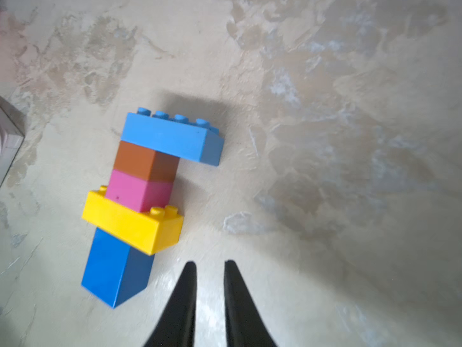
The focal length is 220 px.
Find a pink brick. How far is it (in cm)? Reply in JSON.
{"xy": [140, 194], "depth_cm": 13.9}
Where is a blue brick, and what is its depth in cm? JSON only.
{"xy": [117, 272], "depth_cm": 13.7}
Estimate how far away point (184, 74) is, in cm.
17.8
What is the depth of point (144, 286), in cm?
15.9
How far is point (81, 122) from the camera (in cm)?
21.7
